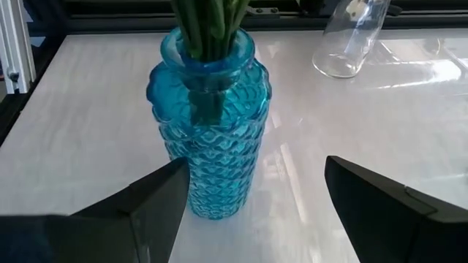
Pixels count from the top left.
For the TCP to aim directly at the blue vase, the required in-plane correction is 1.2 cm to the left and 2.7 cm up.
